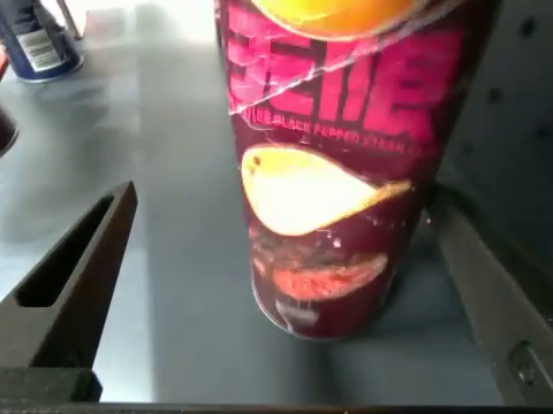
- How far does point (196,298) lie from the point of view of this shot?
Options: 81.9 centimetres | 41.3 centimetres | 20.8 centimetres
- 20.8 centimetres
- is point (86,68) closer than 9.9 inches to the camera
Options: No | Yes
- No
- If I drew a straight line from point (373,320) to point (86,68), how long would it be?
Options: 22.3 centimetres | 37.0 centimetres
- 37.0 centimetres
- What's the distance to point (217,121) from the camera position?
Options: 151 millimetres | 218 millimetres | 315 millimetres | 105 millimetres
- 315 millimetres
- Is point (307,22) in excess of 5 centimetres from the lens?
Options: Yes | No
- Yes
